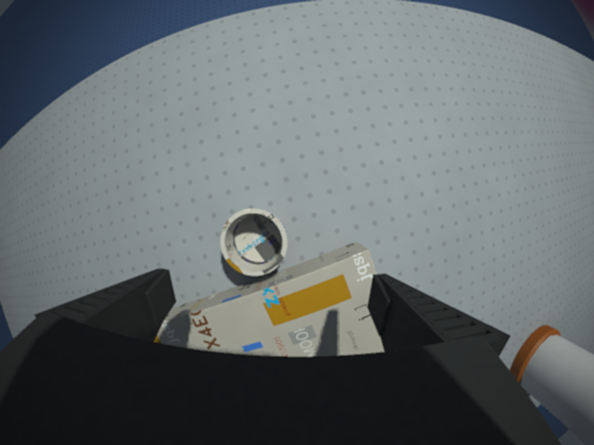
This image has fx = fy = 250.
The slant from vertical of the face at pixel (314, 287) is 90°.
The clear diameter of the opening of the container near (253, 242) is 4 centimeters.
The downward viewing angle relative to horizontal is 86°.
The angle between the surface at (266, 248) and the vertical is 90°.
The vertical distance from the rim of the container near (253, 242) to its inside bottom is 2 centimeters.
